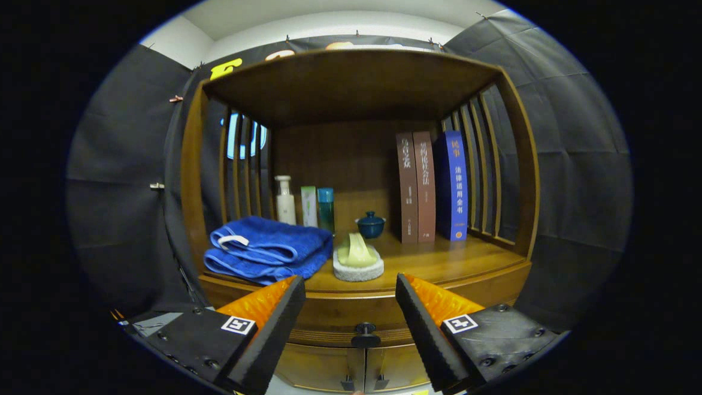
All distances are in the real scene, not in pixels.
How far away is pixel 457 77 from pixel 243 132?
497 millimetres

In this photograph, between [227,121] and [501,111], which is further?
[501,111]

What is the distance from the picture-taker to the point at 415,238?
0.400m

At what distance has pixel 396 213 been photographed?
0.561 meters

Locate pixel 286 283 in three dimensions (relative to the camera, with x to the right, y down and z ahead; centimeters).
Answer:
(-4.8, 7.2, 12.6)

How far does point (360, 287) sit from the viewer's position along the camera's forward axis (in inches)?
9.10

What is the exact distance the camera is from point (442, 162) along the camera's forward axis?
40.1 cm

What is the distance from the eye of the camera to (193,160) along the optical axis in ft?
0.759

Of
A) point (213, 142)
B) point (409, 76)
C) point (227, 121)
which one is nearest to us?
point (409, 76)

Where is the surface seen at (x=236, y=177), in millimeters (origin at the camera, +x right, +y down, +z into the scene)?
(-247, -51, 373)

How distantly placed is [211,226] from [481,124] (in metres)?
1.246

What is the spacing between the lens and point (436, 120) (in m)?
0.529

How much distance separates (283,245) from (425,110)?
0.497m

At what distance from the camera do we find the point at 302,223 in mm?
518

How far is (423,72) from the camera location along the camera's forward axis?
260mm

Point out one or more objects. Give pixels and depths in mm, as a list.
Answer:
- sponge brush (357, 258): 255 mm
- drawer knob (365, 334): 184 mm

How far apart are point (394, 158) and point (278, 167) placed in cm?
35.0

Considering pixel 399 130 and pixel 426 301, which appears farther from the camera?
pixel 399 130
